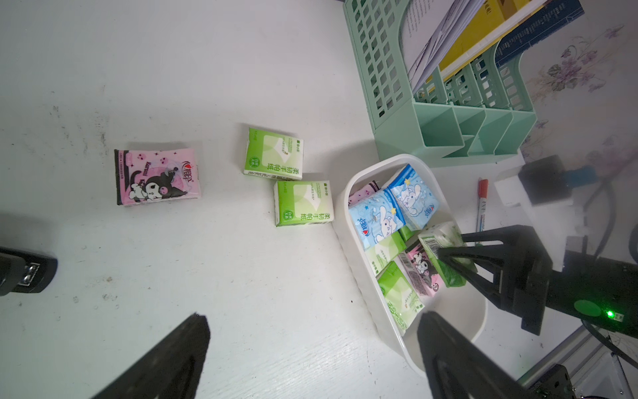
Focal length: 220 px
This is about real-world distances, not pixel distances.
The point at (73, 359) lies at a distance from the point at (486, 383) of about 31.3 centimetres.
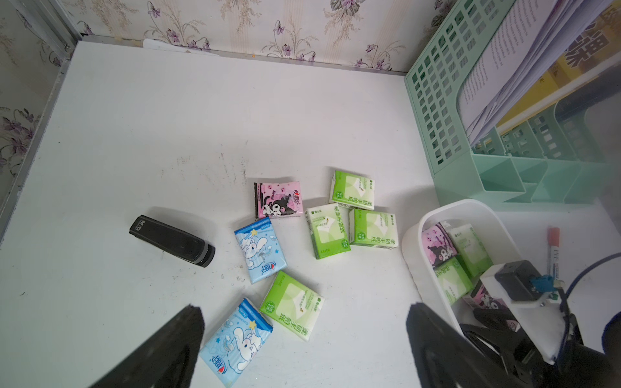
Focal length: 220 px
The point at (467, 57) lies at a distance from the point at (430, 356) of about 46.6 centimetres.
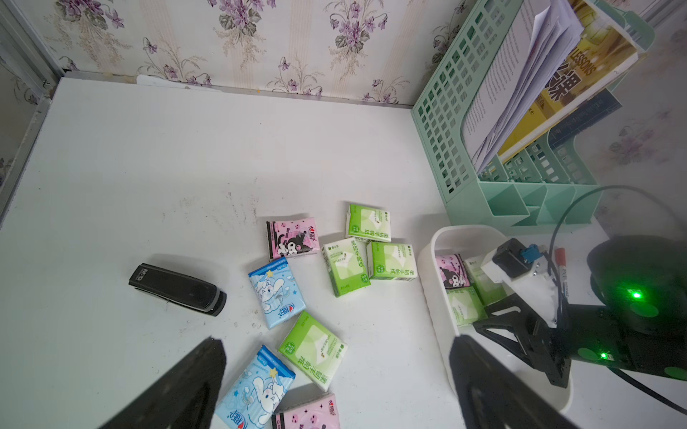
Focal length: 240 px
The point at (433, 403) lies at a distance from the black stapler at (179, 289) of about 35.9 centimetres.
